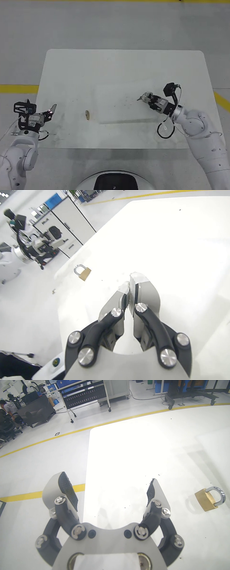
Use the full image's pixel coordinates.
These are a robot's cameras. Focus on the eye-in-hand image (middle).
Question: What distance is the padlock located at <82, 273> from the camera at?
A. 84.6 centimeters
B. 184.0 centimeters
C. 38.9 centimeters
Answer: C. 38.9 centimeters

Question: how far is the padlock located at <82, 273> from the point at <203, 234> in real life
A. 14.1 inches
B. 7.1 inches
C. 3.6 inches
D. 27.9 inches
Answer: A. 14.1 inches

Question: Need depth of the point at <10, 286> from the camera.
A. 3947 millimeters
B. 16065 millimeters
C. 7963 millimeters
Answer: A. 3947 millimeters

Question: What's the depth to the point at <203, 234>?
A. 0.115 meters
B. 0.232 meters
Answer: B. 0.232 meters

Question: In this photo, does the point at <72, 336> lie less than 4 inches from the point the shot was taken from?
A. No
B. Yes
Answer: B. Yes

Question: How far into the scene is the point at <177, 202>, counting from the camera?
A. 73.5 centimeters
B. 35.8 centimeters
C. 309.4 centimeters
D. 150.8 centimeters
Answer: B. 35.8 centimeters

